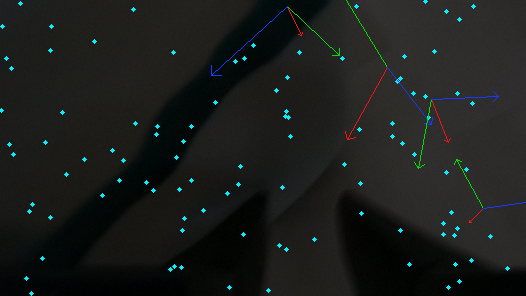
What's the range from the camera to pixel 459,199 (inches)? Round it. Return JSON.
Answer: {"answer_in": 5}
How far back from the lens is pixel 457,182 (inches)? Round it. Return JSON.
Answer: {"answer_in": 5}
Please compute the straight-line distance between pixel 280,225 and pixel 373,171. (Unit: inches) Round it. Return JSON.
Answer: {"answer_in": 2}
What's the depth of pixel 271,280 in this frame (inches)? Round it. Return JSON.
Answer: {"answer_in": 6}
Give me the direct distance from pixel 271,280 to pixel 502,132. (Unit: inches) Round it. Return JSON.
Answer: {"answer_in": 5}
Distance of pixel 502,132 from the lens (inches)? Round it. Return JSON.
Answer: {"answer_in": 5}
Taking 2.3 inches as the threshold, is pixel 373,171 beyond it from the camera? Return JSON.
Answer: {"answer": true}
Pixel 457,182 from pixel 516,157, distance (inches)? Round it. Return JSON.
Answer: {"answer_in": 1}
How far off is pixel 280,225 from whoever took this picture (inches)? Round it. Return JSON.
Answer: {"answer_in": 6}
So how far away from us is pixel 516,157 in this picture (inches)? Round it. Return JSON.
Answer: {"answer_in": 5}
